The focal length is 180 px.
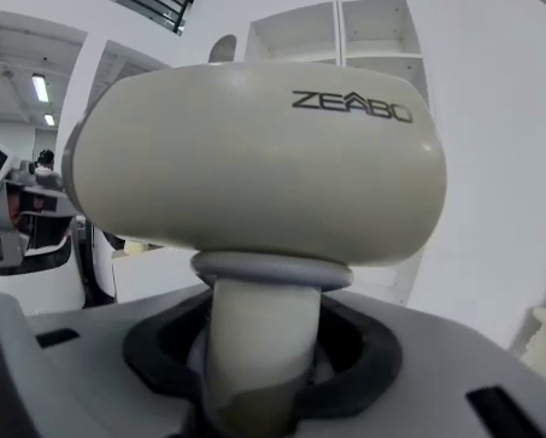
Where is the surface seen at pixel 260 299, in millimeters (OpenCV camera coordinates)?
(-5, 32, 70)

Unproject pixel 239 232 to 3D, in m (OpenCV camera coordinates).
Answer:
(-0.012, 0.005, 0.064)

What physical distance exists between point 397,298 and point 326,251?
74.7cm

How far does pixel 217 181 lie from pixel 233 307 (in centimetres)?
5.1

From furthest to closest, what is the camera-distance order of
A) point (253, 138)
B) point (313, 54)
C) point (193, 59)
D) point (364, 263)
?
point (193, 59) → point (313, 54) → point (364, 263) → point (253, 138)

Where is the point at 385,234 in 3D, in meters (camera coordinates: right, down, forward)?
(0.042, 0.007, 0.062)

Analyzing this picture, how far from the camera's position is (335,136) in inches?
2.08

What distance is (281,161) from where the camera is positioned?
5.4 centimetres

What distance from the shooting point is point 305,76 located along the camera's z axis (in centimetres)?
5.5

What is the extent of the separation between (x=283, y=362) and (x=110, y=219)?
10.0 centimetres

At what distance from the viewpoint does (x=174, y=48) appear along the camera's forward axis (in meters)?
1.41

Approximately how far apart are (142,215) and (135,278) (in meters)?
0.66

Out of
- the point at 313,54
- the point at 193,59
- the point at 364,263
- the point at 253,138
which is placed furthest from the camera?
the point at 193,59

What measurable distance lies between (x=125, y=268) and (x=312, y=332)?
2.486 ft

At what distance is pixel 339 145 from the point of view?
53 millimetres

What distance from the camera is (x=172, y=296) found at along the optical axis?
0.08 metres

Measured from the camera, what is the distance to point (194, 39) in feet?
4.01

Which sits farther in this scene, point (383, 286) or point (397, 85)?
point (383, 286)

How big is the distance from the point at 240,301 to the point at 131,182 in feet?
0.20

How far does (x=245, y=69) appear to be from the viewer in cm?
5.5

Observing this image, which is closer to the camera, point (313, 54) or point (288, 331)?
point (288, 331)

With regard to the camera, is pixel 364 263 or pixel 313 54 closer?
pixel 364 263

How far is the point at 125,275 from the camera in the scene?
0.52m
